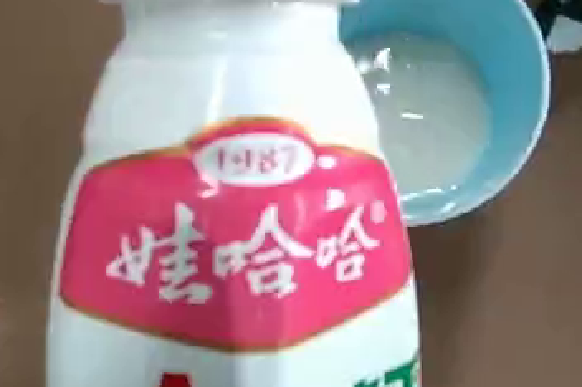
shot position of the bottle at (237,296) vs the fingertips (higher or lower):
higher
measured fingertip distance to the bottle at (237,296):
8 centimeters
